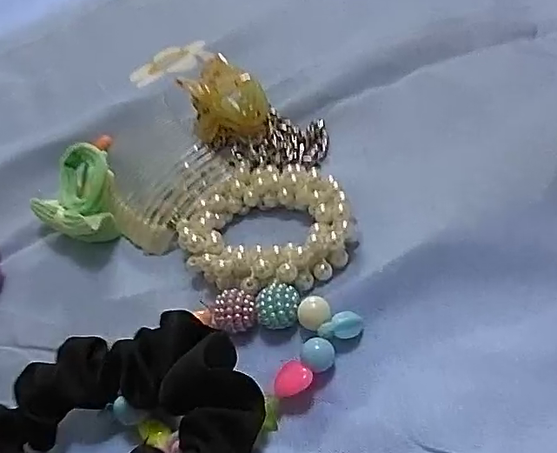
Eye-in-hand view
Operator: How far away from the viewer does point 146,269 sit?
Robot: It's roughly 7.3 in from the lens.
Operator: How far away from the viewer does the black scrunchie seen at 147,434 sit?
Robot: It's roughly 5.3 in from the lens.
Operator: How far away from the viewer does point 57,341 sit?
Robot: It's roughly 6.8 in from the lens.
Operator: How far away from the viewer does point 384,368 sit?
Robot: It's roughly 5.4 in from the lens.
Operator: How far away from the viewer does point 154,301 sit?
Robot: It's roughly 6.8 in from the lens.
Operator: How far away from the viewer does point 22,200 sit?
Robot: It's roughly 9.4 in from the lens.
